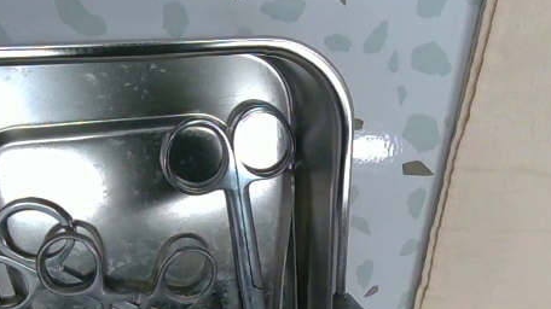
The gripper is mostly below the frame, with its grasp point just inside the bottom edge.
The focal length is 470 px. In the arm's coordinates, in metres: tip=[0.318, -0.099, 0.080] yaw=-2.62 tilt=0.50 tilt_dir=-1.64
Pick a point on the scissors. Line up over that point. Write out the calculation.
Scissors: pixel (232, 178)
Going straight down, the gripper lands at: (239, 217)
Offset right in the image ≈ -0.002 m
Offset up in the image ≈ 0.018 m
Image right, in the arm's axes = (cos(yaw), sin(yaw)) = (cos(-2.62), sin(-2.62)) = (-0.867, -0.498)
Image up, in the arm's axes = (-sin(yaw), cos(yaw)) = (0.498, -0.867)
Move = offset right · image right + offset up · image up = -0.002 · (-0.867, -0.498) + 0.018 · (0.498, -0.867) = (0.011, -0.015) m
Goal = tip + move = (0.318, -0.099) + (0.011, -0.015) = (0.329, -0.114) m
Distance to move = √(0.011² + (-0.015)²) = 0.019 m
Already lined up (within 0.02 m)? 0.019 < 0.02, so yes
